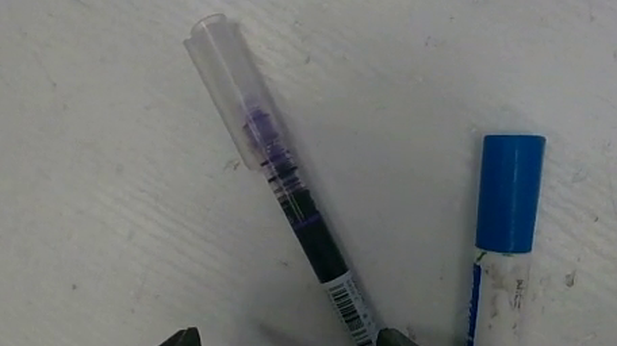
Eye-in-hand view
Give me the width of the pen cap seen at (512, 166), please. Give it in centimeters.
approximately 1.5 centimeters
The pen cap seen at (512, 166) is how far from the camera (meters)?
approximately 0.137 meters
